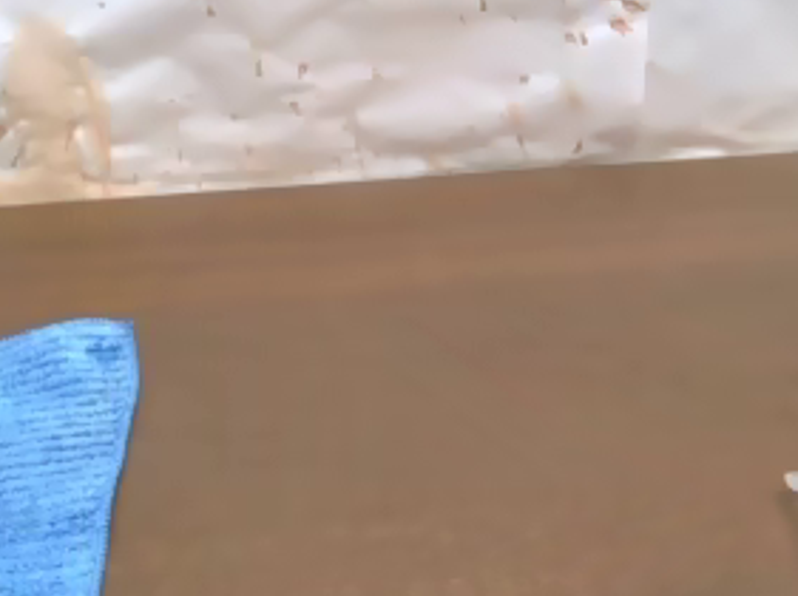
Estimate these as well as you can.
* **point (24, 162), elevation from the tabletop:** 3 cm
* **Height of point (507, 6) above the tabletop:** 11 cm
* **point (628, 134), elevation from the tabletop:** 2 cm
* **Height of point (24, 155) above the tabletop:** 3 cm
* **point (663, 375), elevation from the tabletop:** 0 cm
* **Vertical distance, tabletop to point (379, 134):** 3 cm
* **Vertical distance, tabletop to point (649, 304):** 0 cm
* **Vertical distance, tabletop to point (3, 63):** 9 cm
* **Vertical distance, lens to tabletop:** 25 cm
